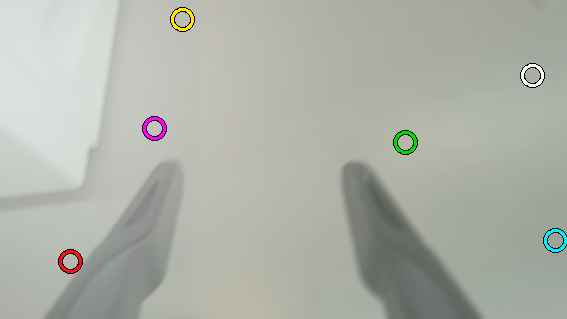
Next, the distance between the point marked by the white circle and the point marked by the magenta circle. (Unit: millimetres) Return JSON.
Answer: {"estimate_mm": 368}
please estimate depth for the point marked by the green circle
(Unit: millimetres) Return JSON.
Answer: {"estimate_mm": 377}
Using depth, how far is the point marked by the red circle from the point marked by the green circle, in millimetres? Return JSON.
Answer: {"estimate_mm": 311}
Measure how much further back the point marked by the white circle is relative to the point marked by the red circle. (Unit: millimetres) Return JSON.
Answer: {"estimate_mm": 72}
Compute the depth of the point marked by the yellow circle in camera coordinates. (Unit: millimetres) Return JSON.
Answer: {"estimate_mm": 498}
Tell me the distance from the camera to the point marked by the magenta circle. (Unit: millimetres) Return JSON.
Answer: {"estimate_mm": 409}
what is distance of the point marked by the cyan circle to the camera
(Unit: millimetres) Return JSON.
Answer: {"estimate_mm": 320}
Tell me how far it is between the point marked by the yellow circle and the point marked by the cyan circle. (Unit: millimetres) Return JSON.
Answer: {"estimate_mm": 440}
